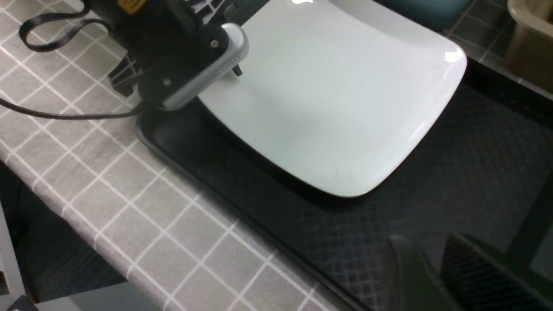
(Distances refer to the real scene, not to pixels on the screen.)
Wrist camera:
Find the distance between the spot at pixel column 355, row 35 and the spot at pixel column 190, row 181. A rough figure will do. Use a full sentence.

The real-world distance between the spot at pixel column 355, row 35 and the spot at pixel column 190, row 181 is approximately 26 cm.

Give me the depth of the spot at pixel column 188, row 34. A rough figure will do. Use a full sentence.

The z-distance from the camera to the spot at pixel column 188, row 34 is 30 cm.

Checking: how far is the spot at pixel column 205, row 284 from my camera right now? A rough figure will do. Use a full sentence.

Relative to the camera, the spot at pixel column 205, row 284 sits at a depth of 36 cm.

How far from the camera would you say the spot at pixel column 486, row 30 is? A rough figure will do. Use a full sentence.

Seen from the camera, the spot at pixel column 486, row 30 lies at a depth of 48 cm.

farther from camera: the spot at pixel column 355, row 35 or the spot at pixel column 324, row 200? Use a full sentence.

Comparing the spot at pixel column 355, row 35 with the spot at pixel column 324, row 200, the object at greater depth is the spot at pixel column 355, row 35.

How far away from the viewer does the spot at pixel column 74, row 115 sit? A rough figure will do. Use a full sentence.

Along the camera's viewing axis, the spot at pixel column 74, row 115 is 44 cm out.

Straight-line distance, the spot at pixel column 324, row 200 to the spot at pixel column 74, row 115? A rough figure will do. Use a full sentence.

From the spot at pixel column 324, row 200 to the spot at pixel column 74, row 115 it is 30 cm.

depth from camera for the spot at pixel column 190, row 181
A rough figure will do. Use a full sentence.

The depth of the spot at pixel column 190, row 181 is 40 cm.

